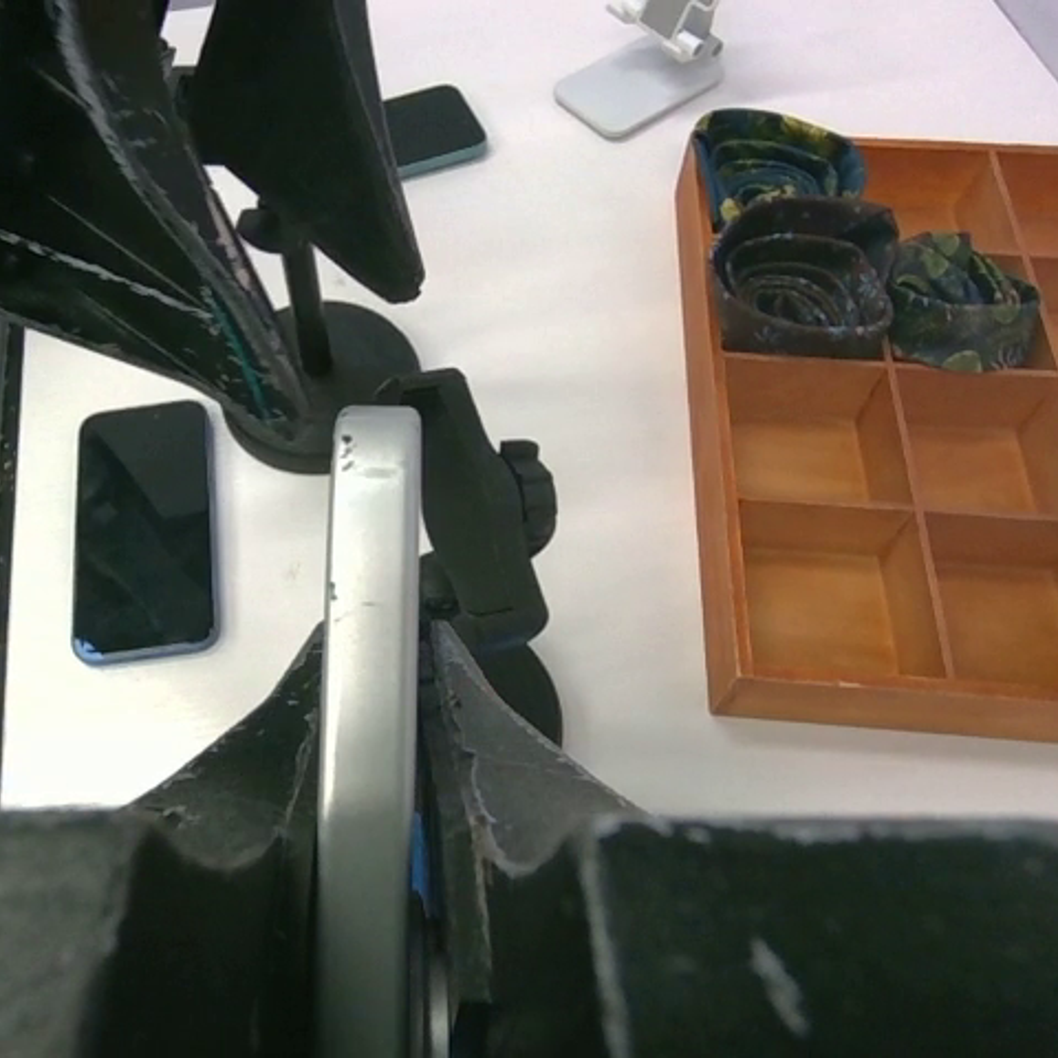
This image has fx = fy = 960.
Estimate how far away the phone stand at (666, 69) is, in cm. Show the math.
True size ≈ 9.7 cm
Edge pixels: (583, 69), (721, 69)
Apparent size = 721 − 583 = 138 px
Distance = focal length × true size ÷ apparent size = 960 × 9.7 ÷ 138 = 67.5 cm
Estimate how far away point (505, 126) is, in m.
0.644
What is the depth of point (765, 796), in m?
0.420
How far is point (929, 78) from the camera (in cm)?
65.6
